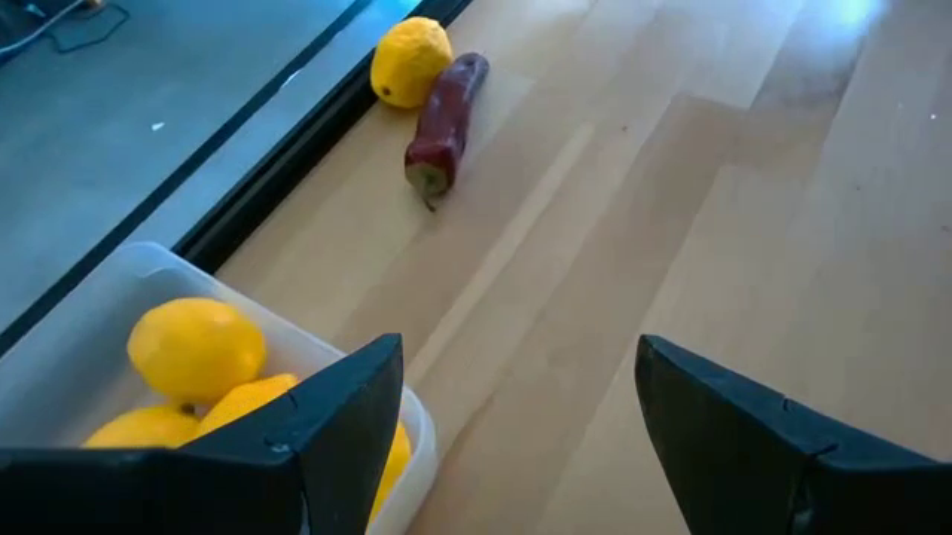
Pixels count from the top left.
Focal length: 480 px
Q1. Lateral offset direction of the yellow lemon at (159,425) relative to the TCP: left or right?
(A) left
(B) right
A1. (A)

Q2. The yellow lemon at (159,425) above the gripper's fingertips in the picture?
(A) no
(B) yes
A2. (A)

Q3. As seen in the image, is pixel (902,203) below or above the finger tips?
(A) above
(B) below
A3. (A)

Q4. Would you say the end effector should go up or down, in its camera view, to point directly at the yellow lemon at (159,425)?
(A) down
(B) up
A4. (A)

